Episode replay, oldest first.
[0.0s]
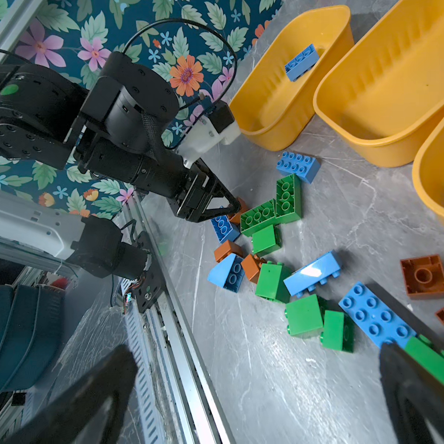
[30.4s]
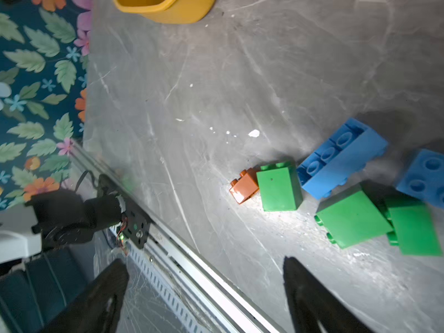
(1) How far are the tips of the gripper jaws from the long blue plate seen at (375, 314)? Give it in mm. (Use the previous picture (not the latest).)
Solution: The gap is 184 mm.
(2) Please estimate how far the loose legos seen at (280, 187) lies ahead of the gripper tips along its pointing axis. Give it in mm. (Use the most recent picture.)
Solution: The loose legos seen at (280, 187): 85 mm.
